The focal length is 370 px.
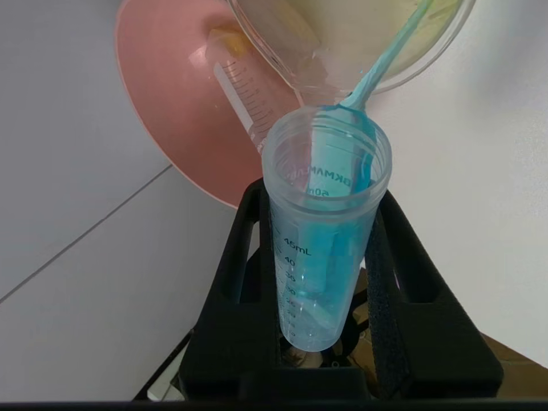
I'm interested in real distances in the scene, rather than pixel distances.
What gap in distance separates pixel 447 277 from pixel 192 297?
474mm

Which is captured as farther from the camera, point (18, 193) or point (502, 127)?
point (18, 193)

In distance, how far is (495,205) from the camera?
0.781 feet

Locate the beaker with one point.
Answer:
[323, 51]

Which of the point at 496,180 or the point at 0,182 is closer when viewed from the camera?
the point at 496,180

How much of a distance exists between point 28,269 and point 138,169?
0.135 meters

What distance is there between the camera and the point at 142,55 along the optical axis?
0.795 ft

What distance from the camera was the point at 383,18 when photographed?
0.678 feet

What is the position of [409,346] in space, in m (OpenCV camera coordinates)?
(0.025, 0.026, 0.067)

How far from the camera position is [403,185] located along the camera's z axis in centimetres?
27.2

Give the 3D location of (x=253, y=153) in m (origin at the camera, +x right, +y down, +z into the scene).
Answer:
(-0.016, -0.040, 0.285)

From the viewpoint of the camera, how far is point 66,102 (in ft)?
0.952

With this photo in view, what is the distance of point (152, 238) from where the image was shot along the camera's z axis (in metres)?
0.475

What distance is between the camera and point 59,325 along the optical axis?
0.394m

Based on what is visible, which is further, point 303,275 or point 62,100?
point 62,100

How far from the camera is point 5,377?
14.17 inches

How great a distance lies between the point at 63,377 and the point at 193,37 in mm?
415

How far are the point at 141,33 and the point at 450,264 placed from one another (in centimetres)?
28.1
